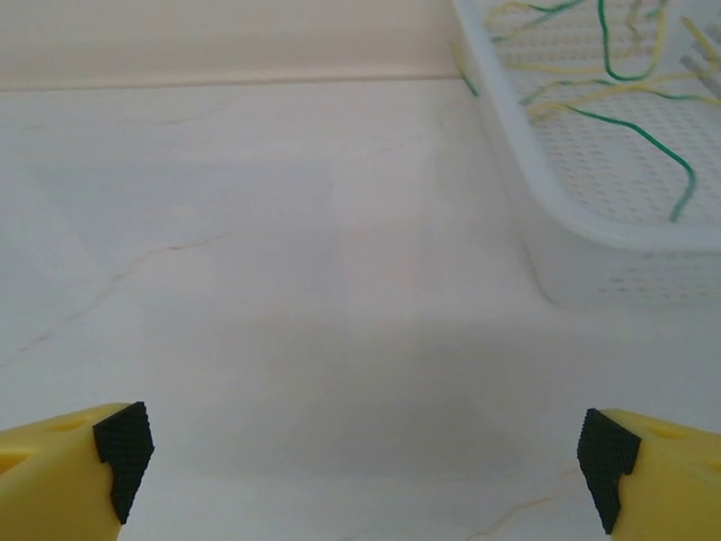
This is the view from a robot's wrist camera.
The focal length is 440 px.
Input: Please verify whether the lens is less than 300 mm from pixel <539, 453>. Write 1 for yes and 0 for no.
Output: 1
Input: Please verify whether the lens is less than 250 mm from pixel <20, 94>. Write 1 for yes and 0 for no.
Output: 0
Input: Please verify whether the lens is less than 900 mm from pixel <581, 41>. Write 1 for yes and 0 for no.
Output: 1
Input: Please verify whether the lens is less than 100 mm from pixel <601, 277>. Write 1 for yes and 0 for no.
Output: 0
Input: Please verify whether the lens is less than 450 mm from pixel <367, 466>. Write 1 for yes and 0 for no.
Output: 1
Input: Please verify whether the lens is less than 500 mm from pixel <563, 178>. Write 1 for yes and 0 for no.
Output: 1
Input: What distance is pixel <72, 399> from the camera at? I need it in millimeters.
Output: The depth is 246 mm.
